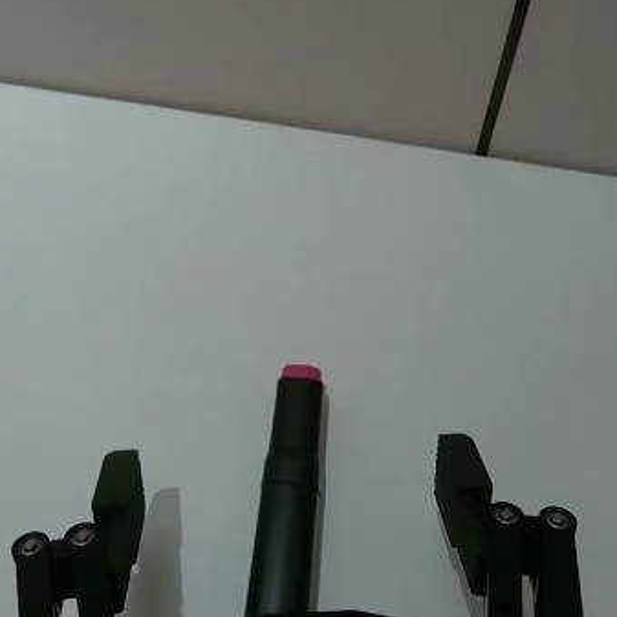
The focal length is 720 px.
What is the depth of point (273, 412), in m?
0.227
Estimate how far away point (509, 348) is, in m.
0.239
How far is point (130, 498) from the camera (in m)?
0.148
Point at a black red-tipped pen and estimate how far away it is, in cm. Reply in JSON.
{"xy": [293, 443], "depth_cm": 20.1}
